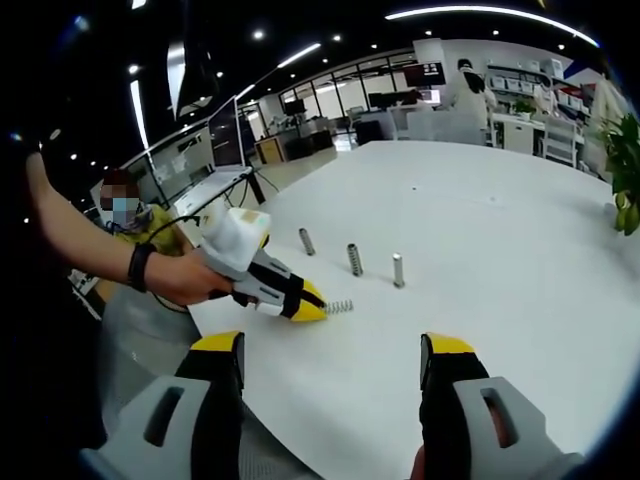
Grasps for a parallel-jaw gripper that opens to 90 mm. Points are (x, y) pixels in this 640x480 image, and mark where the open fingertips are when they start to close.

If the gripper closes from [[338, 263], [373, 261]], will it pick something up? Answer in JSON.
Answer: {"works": true}

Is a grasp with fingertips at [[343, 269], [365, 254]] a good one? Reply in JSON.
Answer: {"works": true}

